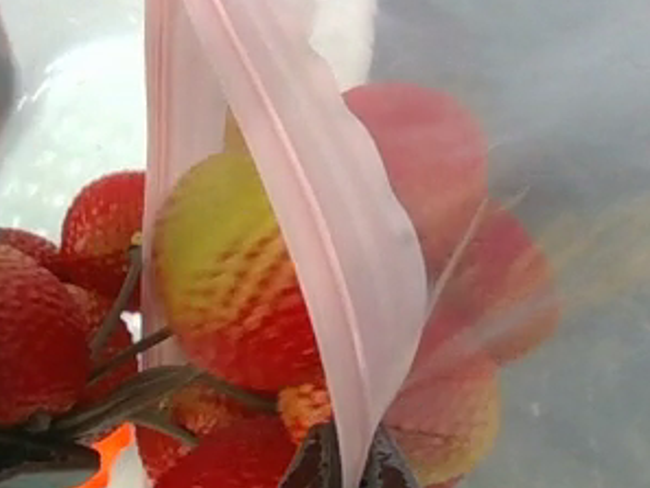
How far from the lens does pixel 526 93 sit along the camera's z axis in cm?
36.9

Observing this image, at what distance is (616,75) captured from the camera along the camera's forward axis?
36.3cm

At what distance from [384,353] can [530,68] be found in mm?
262

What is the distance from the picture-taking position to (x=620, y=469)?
325 mm

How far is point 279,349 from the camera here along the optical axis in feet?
0.528

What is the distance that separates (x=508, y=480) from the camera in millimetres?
331

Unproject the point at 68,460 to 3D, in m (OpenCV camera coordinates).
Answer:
(-0.049, 0.042, 0.179)

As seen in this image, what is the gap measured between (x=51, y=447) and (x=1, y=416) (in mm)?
13

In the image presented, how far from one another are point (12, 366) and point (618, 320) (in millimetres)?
235

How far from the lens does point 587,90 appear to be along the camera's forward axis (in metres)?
0.363

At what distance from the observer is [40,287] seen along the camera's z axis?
0.174m

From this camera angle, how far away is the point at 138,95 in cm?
46.7

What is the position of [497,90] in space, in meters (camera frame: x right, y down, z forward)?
(0.068, -0.059, 0.373)

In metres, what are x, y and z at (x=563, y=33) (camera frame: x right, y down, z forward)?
(0.094, -0.082, 0.377)

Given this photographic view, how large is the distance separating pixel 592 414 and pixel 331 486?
240mm

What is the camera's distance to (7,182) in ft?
1.568
